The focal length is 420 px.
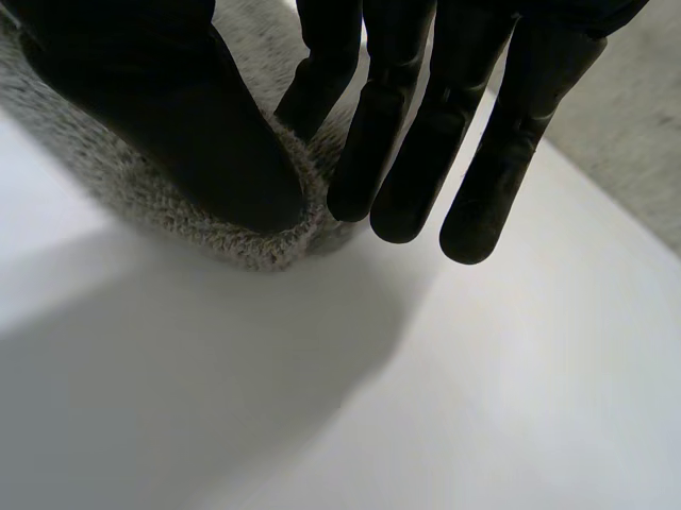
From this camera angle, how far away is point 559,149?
1.949ft

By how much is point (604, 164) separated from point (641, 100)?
0.284 ft

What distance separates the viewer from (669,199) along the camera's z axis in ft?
1.80

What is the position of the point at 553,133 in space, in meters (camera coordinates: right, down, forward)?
(0.309, -0.168, 0.592)

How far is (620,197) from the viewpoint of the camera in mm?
575

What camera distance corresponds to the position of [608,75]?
536 millimetres

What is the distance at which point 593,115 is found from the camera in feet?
1.84

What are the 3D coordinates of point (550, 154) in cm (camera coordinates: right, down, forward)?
(28.5, -12.9, 55.5)

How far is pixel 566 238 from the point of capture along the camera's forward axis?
0.45m

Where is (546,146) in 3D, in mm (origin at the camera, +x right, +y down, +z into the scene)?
(282, -142, 561)

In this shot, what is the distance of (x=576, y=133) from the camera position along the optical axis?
0.58m

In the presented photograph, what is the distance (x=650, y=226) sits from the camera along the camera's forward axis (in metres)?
0.57

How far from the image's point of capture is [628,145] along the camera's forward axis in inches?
21.69
